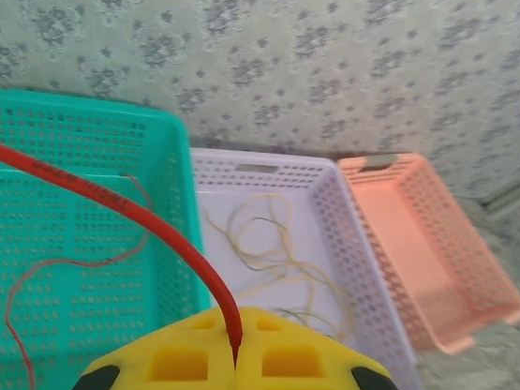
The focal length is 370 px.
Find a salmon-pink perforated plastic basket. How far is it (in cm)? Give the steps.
Pixel: (451, 289)
Edges: (384, 155), (472, 332)
Span in the image = √((472 - 384)² + (332 - 155)²) = 198 px
Actual span ≈ 29.6 cm
Depth = focal length · actual span / span in the image = 370 · 29.6 / 198 = 55.3 cm
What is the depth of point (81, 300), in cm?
40.8
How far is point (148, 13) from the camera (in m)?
0.398
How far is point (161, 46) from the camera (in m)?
0.434
